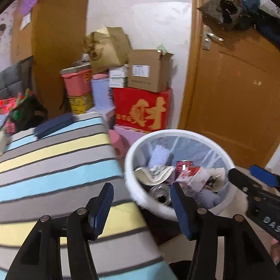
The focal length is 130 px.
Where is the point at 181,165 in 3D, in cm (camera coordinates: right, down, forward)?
(10.8, 6.5, 33.2)

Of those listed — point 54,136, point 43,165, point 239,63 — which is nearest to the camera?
point 43,165

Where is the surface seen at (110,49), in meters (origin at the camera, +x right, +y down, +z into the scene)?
(-0.186, -0.573, 0.679)

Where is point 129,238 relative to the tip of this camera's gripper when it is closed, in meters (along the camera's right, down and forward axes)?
(-0.017, 0.083, 0.013)

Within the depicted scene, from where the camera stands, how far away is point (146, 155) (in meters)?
0.336

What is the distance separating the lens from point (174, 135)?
34.5 centimetres

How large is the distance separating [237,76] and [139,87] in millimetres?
658

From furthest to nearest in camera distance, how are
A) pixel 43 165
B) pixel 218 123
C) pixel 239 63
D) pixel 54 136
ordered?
pixel 218 123 > pixel 239 63 > pixel 54 136 > pixel 43 165

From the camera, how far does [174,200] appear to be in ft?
0.325

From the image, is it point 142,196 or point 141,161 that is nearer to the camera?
point 142,196

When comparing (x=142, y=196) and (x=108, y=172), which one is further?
(x=108, y=172)

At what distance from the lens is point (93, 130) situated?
34.8 cm

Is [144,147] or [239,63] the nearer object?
[144,147]

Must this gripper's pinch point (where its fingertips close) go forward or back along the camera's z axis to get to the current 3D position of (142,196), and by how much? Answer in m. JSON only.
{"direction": "forward", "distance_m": 0.062}

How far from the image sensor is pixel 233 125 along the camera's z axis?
77.8 centimetres

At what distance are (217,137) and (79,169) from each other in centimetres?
96.8

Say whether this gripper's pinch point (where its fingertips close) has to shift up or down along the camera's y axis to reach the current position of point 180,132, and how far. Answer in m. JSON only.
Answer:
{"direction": "up", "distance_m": 0.065}

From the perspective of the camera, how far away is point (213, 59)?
2.038ft

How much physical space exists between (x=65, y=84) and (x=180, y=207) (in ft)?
3.952

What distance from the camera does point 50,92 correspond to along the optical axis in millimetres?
838

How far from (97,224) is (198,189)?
23.3cm

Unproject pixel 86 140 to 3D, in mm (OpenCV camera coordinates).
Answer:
(-133, 0, 311)

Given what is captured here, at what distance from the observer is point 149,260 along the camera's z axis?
0.372 ft

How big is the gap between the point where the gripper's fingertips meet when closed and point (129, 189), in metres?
0.088

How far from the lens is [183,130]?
34.3 centimetres

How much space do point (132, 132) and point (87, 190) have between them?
814 mm

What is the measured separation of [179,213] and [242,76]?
91.8 centimetres
